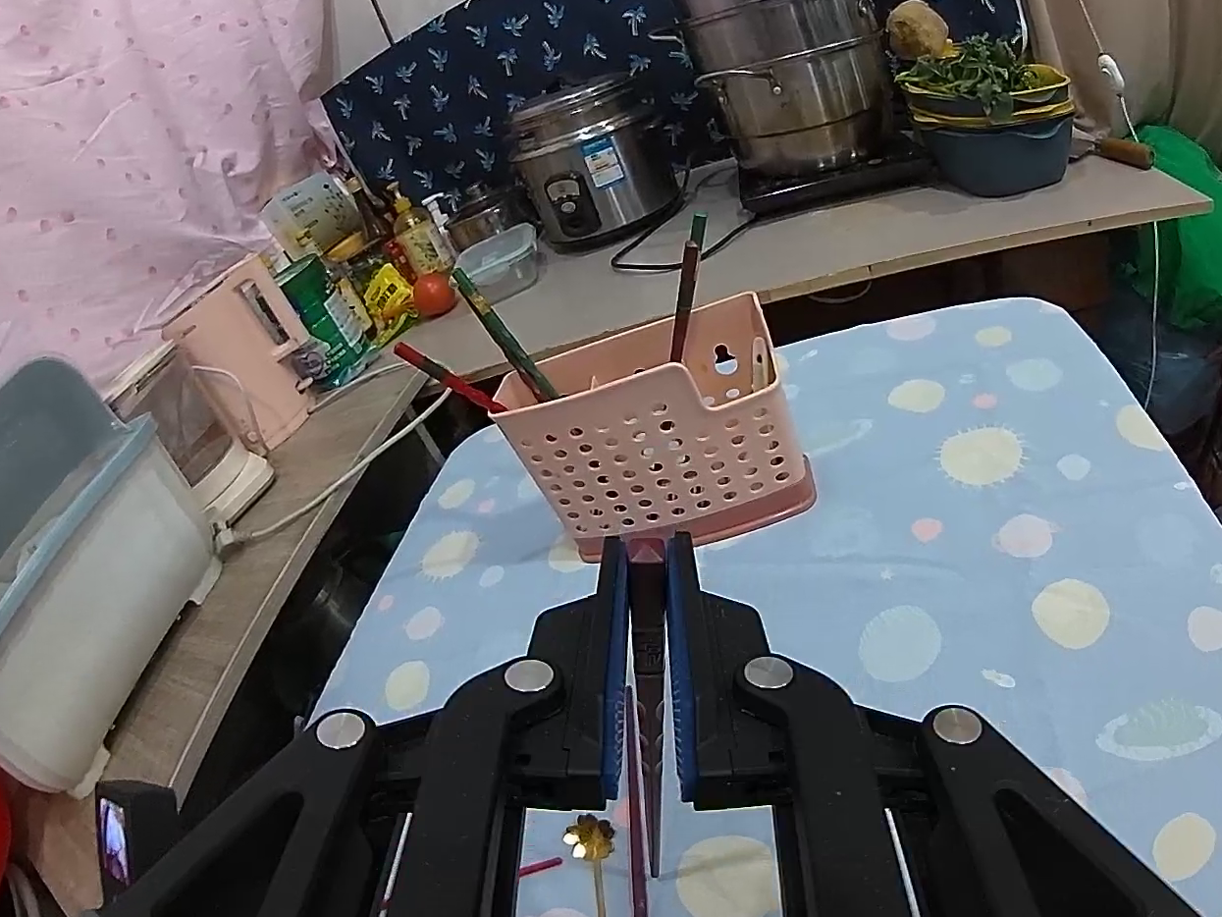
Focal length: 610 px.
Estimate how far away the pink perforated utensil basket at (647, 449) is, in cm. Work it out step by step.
Actual size ≈ 18.1 cm
Opposite edges: (535, 480), (786, 398)
Size in the image = √((786 − 535)² + (480 − 398)²) = 264 px
Depth = focal length × actual size / size in the image = 610 × 18.1 / 264 = 41.8 cm
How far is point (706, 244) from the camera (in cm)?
81.9
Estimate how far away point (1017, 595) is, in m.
0.29
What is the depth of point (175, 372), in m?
0.70
